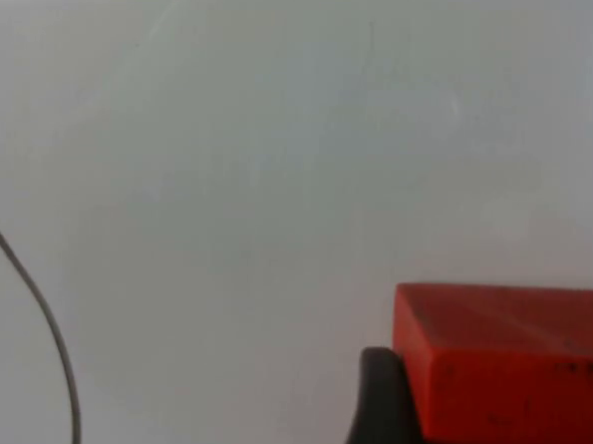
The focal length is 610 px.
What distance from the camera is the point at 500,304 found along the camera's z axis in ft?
0.391

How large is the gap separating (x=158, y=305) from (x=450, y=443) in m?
0.085

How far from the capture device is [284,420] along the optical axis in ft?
0.479

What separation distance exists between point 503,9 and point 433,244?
0.053 meters

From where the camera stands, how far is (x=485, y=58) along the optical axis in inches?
5.34

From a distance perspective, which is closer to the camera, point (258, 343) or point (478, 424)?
point (478, 424)

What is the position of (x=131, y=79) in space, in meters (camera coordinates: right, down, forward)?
(-0.039, -0.034, 0.148)

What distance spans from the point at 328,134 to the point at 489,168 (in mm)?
37

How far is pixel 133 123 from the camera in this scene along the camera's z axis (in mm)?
149

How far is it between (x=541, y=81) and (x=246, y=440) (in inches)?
4.21

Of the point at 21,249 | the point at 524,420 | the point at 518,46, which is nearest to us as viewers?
the point at 524,420

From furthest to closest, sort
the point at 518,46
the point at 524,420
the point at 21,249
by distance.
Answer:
the point at 21,249 > the point at 518,46 > the point at 524,420

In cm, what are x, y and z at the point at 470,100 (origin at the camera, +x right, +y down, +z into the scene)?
(3.8, -2.7, 13.6)

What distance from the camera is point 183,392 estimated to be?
15.0 cm

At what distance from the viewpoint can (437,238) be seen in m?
0.139

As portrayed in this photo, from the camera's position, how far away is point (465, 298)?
0.408 ft

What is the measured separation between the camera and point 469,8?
0.136 meters

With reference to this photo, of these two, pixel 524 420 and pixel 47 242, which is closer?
pixel 524 420

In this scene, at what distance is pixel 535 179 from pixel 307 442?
80mm

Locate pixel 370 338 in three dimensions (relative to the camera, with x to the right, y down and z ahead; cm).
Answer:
(1.7, 2.7, 14.2)

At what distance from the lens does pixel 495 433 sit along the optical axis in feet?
0.283

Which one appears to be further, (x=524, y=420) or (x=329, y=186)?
(x=329, y=186)

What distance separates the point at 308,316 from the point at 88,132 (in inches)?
2.74
